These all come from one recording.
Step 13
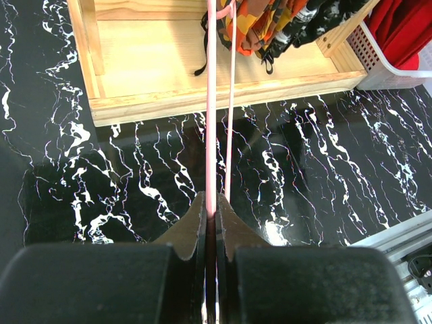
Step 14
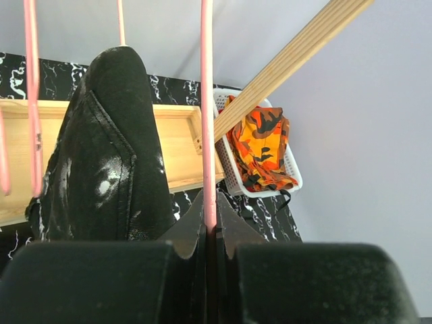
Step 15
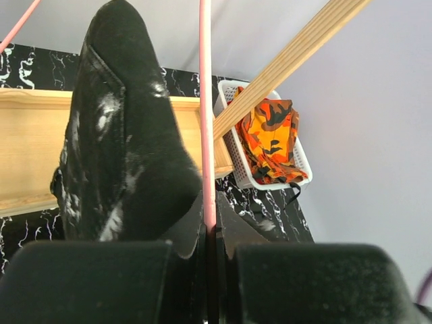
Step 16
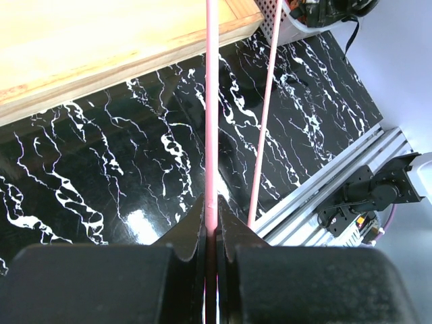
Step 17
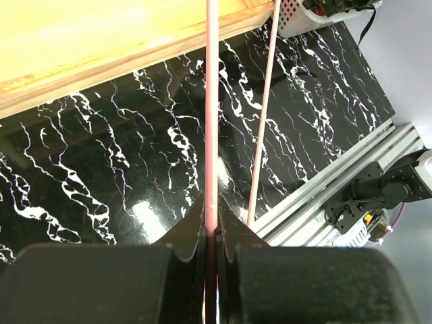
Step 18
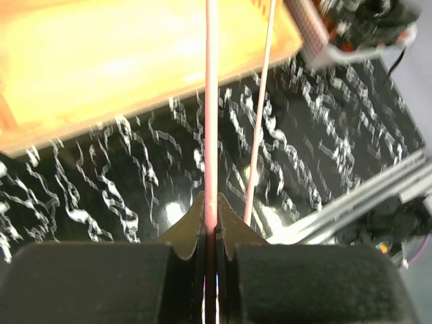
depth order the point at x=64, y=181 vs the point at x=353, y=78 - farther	point at x=353, y=78
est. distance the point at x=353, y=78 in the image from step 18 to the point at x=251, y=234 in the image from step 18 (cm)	68.1
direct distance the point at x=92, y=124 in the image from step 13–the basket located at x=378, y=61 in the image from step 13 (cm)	57.7
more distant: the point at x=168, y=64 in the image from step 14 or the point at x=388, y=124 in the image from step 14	point at x=168, y=64 in the image from step 14
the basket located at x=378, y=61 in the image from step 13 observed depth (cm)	55.2
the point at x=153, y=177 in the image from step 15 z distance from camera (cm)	16.9
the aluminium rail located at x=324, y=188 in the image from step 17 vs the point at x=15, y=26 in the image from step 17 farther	aluminium rail located at x=324, y=188 in the image from step 17
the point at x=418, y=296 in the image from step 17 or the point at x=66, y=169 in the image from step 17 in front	point at x=66, y=169 in the image from step 17
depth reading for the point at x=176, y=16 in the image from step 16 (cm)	49.2
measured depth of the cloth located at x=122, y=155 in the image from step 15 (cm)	17.2
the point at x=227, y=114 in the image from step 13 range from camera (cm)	49.1
